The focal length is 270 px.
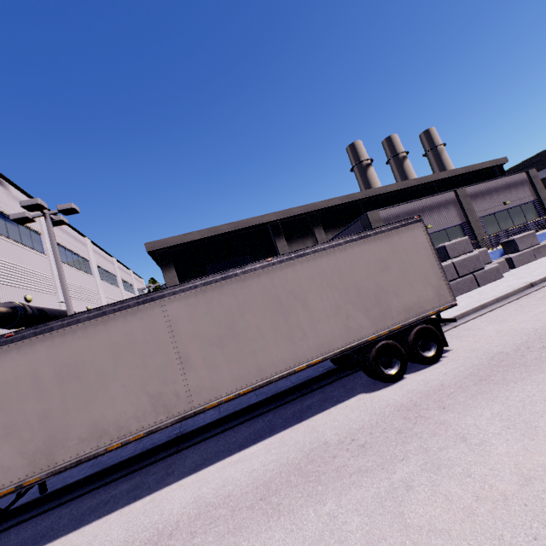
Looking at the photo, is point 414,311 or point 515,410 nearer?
point 515,410

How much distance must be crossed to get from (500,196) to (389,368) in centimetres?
2230

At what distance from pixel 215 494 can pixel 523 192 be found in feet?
96.6

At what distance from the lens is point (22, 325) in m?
12.0

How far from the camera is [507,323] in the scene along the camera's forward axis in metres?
8.62

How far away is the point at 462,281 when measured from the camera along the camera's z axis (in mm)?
14523

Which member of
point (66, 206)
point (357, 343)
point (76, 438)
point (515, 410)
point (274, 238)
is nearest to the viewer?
point (515, 410)

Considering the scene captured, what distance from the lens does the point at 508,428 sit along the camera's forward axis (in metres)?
4.14

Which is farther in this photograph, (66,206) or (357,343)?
(66,206)

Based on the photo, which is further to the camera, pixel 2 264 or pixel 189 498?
pixel 2 264

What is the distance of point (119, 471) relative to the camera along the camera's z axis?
7.23 metres

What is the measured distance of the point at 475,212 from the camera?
2033 centimetres

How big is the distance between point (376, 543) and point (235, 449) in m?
4.08

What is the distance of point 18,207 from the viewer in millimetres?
17062

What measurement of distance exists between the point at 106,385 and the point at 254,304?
11.4ft

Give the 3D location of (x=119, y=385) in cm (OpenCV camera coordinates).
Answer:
(-316, 232, 564)

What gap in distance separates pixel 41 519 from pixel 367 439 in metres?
7.55

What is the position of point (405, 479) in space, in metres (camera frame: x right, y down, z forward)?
(1.86, 2.91, 3.83)

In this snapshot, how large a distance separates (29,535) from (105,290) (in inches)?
1029

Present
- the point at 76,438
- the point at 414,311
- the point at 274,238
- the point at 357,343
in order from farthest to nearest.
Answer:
the point at 274,238
the point at 414,311
the point at 357,343
the point at 76,438

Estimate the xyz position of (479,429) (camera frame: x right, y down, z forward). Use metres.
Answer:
(3.27, 2.49, 4.34)

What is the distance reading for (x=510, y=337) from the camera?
7.48 m

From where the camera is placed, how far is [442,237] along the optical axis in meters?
19.6
